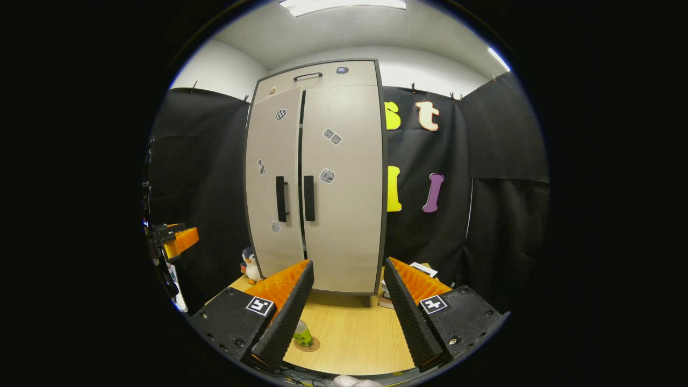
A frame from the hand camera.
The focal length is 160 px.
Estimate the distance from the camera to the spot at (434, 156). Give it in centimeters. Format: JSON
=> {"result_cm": 90.2}
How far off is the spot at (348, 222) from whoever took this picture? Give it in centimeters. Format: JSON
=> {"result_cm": 48.0}
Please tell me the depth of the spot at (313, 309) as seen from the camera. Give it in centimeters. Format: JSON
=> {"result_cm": 55.2}
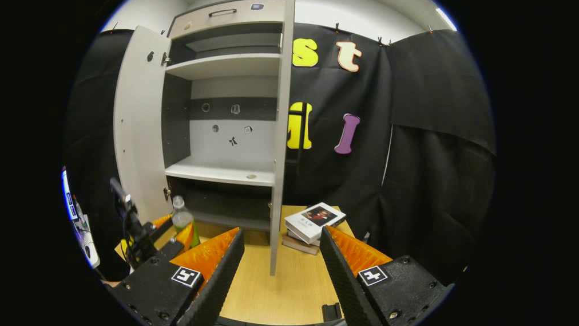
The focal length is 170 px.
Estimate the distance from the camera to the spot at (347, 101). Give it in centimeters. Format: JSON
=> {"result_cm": 100.0}
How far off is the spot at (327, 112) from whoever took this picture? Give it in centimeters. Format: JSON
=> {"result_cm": 101.2}
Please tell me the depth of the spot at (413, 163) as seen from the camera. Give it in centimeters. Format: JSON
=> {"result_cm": 85.2}
